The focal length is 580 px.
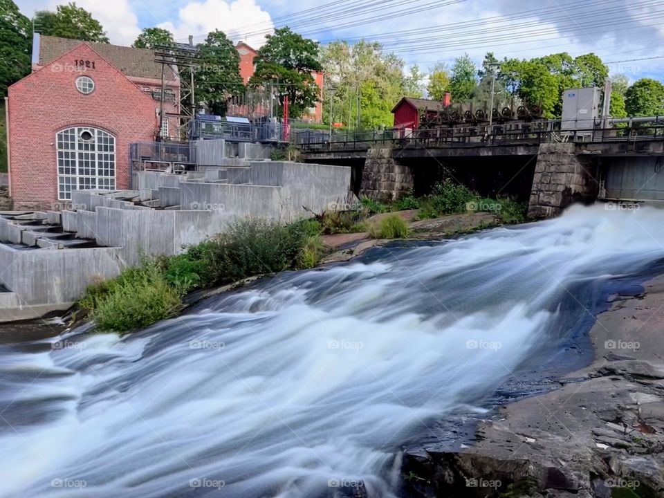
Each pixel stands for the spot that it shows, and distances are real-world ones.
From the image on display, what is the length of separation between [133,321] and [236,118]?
80.7 ft

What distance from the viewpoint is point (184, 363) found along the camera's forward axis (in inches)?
387

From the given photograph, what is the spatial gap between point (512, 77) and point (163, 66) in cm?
3132

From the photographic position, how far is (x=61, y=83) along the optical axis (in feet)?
90.7

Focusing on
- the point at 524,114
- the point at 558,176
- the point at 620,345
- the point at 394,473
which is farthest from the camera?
the point at 524,114

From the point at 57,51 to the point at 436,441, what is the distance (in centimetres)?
3779

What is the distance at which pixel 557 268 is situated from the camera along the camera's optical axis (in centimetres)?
1194

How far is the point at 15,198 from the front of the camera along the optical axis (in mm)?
27391

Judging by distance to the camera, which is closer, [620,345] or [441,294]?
[620,345]

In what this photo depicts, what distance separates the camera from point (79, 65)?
2794 cm

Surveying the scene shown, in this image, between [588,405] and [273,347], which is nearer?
[588,405]

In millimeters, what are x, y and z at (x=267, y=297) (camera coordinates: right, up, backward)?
(-1370, -1033, -12344)

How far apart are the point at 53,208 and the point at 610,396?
88.6 ft

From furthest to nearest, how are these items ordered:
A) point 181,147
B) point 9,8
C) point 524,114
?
point 9,8, point 181,147, point 524,114

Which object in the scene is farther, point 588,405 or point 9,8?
point 9,8

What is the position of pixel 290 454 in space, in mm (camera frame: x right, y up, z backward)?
(-489, -2398, -6812)

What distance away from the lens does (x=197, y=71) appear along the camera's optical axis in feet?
161

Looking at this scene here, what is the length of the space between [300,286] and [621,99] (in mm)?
52030

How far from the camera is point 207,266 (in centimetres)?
1448

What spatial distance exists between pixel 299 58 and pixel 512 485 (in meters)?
50.7

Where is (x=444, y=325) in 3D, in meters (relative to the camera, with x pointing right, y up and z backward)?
(1.88, -1.28, -9.73)

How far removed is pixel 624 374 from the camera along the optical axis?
24.2ft

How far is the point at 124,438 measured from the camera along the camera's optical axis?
7664 millimetres
